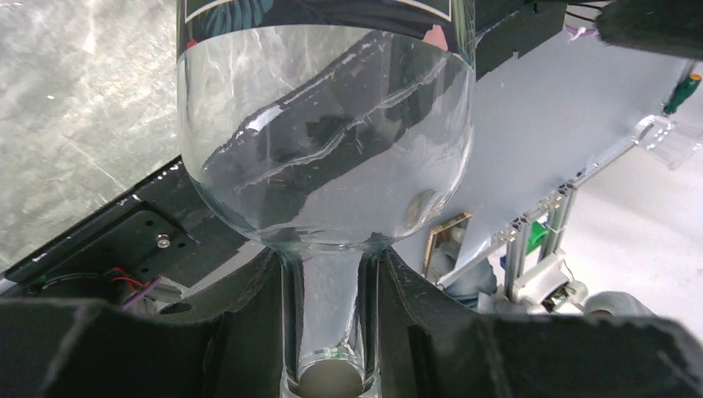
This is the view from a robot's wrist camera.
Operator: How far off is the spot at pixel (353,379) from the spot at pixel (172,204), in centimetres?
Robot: 25.8
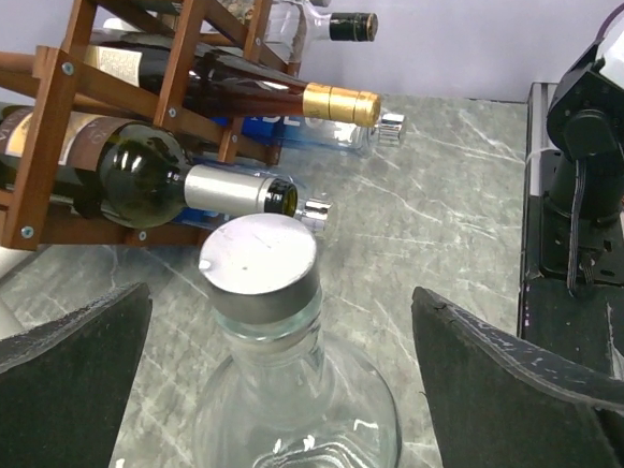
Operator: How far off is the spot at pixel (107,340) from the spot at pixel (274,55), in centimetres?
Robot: 47.4
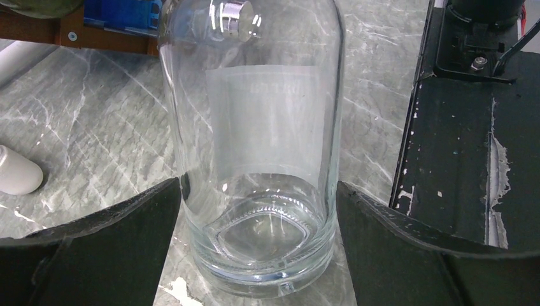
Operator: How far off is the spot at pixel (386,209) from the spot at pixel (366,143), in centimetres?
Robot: 15.1
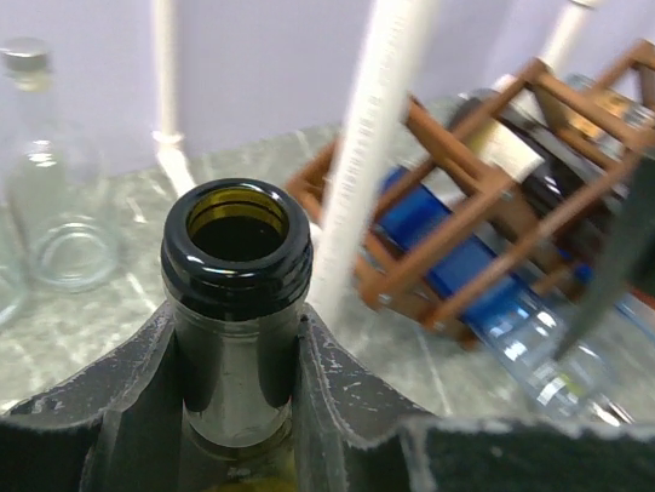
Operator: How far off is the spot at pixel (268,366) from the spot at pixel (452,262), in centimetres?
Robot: 41.0
